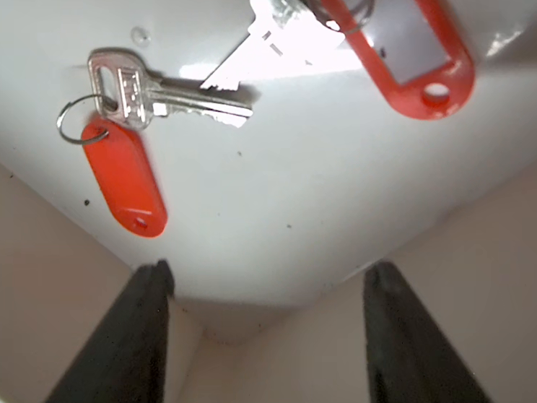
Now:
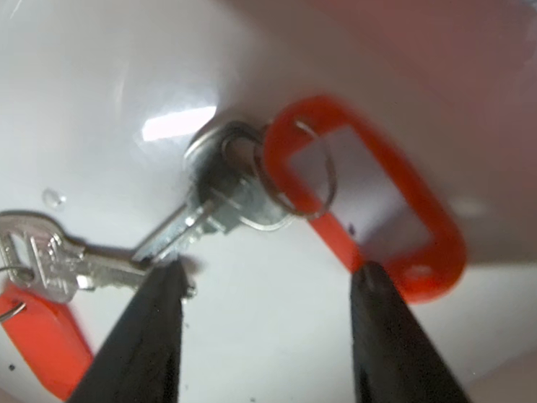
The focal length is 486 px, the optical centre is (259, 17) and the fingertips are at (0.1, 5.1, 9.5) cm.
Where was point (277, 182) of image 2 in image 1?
[326, 8]
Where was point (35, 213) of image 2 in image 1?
[123, 49]
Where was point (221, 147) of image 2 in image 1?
out of view
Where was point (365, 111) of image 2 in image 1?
out of view
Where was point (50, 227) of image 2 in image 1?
[134, 62]
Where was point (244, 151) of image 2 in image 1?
out of view
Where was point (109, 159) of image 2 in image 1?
[191, 0]
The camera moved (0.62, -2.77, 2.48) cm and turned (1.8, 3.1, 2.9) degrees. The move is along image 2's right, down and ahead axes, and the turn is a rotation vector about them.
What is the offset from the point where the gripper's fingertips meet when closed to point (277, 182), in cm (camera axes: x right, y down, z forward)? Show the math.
Match in image 1: (326, 8)
Lens distortion: small
With the camera's turn undone = (326, 8) rotated by (-1.8, -3.1, -2.9) degrees = (299, 21)
Disparity in y = 21 - 182 = -161 px
Pixels from centre = 21 - 17 = 4 px
Depth = (focal length × move down - pixels from centre × move ahead) / disparity = (486 × (-2.77) - 4 × 2.48) / (-161) = (-1346.22 - 9.92) / (-161) = -1356.14 / (-161) = 8.4 cm
Right of the camera ≈ 0.3 cm
Down from the camera ≈ 2.7 cm
Offset = (right, down, depth) - fingertips = (0.3, 2.7, 8.4) - (0.1, 5.1, 9.5) = (0.2, -2.4, -1.1) cm
Is that point where the fingertips would close? no
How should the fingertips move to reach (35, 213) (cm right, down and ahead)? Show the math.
Match in image 1: (123, 49)
Lens distortion: small
With the camera's turn undone = (123, 49) rotated by (-1.8, -3.1, -2.9) degrees = (96, 73)
Disparity in y = 73 - 213 = -140 px
Pixels from centre = 73 - 17 = 56 px
Depth = (focal length × move down - pixels from centre × move ahead) / disparity = (486 × (-2.77) - 56 × 2.48) / (-140) = (-1346.22 - 138.88) / (-140) = -1485.1 / (-140) = 10.6 cm
Right of the camera ≈ -4.9 cm
Down from the camera ≈ 4.0 cm
Offset = (right, down, depth) - fingertips = (-4.9, 4.0, 10.6) - (0.1, 5.1, 9.5) = (-5.0, -1.1, 1.1) cm
Is that point where the fingertips would close? maybe
